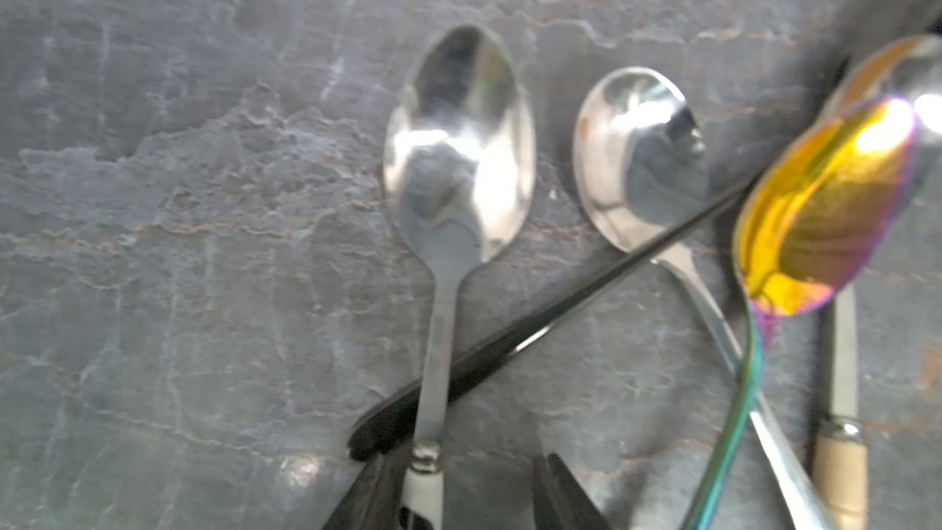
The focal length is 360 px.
Identify which of the black-spotted white handle located at 421,526 and the iridescent spoon located at 821,207 is farther from the gripper's fingertips. -> iridescent spoon
Relative to the gripper's fingertips, which is farther away, the silver spoon located at 637,157 or the black-handled spoon located at 564,302? -> silver spoon
